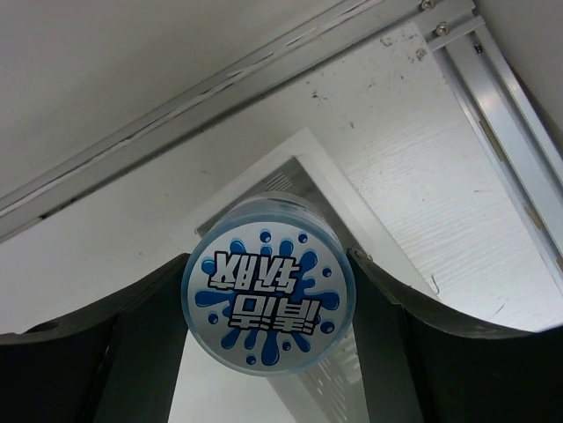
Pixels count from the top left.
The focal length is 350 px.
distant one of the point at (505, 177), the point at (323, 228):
point at (505, 177)
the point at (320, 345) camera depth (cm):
12
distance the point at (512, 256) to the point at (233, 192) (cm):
25
